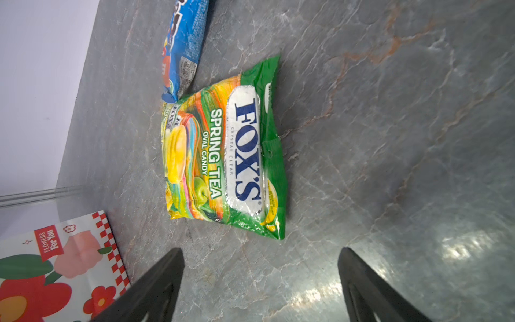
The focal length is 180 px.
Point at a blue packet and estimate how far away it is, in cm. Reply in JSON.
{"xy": [185, 37], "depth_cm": 17.0}
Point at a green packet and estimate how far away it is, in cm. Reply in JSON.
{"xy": [222, 151], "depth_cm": 14.8}
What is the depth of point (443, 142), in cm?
9.7
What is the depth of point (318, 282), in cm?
13.9
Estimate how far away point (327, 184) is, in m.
0.131
